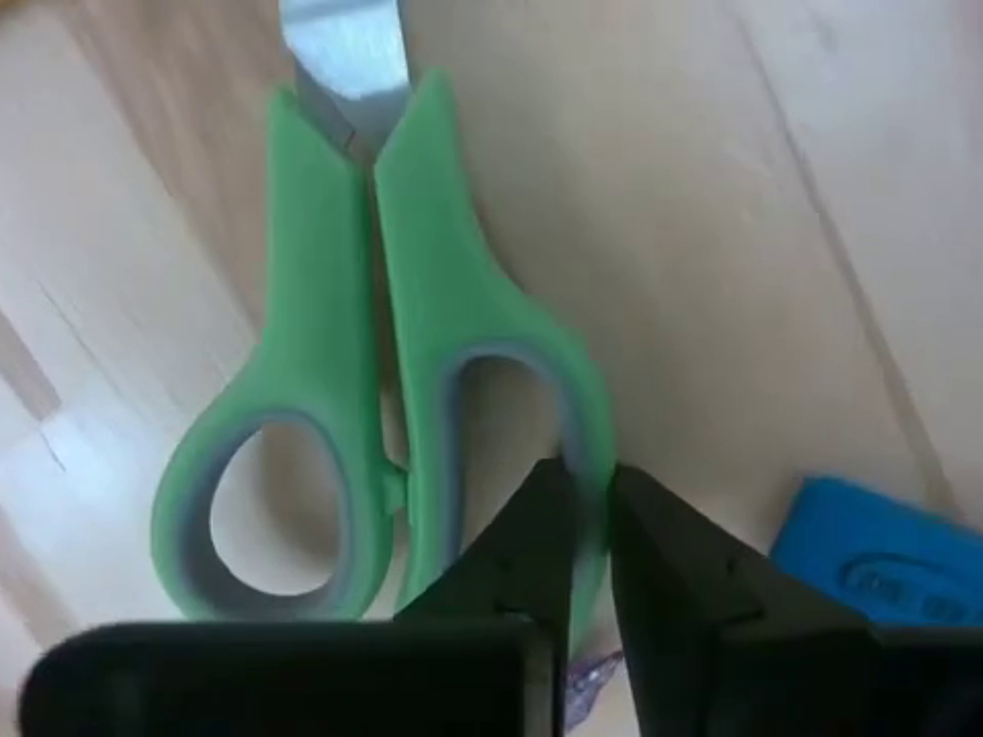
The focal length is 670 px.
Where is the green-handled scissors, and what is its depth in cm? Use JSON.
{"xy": [467, 318], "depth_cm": 9.1}
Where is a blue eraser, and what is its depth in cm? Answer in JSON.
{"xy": [914, 570], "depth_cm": 9.6}
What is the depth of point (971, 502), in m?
0.094
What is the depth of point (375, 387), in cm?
9.7
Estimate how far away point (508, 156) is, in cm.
8.9
